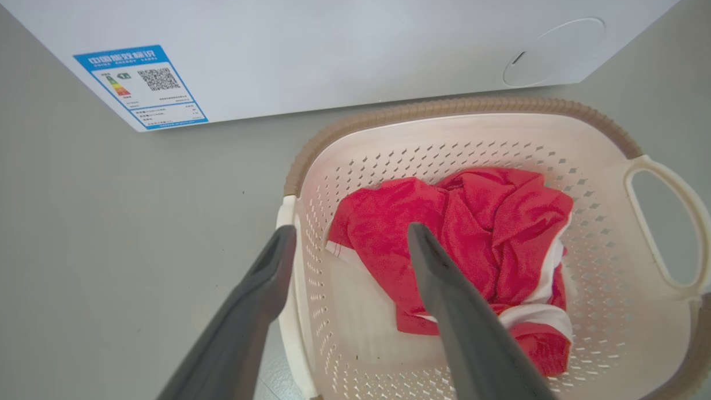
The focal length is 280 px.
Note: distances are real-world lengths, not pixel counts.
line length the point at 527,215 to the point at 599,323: 120mm.
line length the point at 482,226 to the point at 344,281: 143mm.
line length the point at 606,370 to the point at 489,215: 148mm.
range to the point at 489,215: 253mm.
